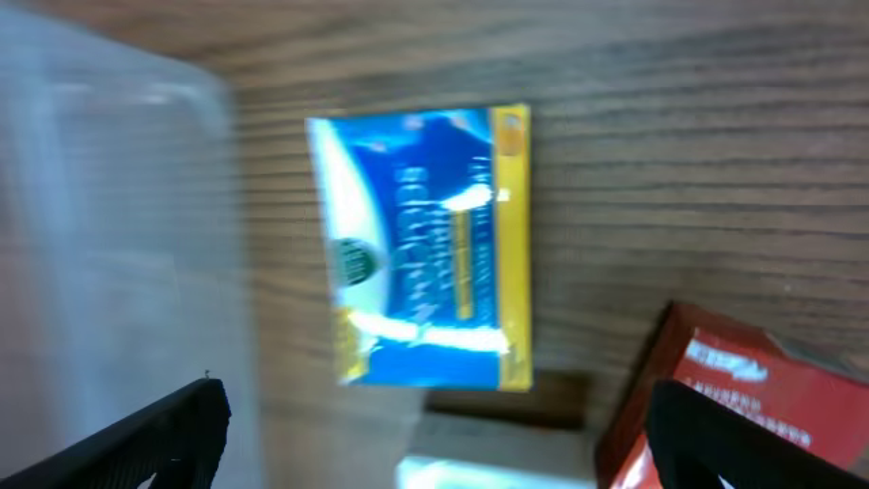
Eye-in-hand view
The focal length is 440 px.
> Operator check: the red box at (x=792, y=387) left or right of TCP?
right
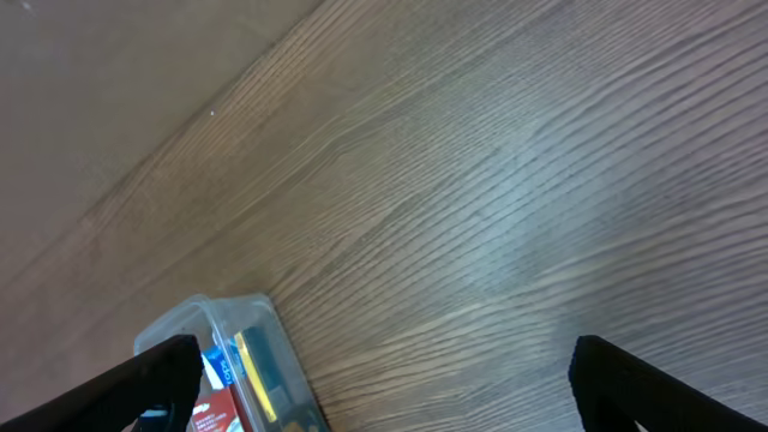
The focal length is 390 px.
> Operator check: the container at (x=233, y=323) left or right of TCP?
left
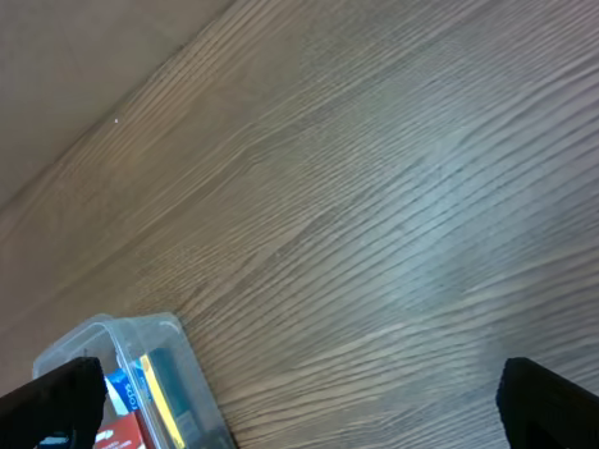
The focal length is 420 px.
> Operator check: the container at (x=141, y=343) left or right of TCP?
left
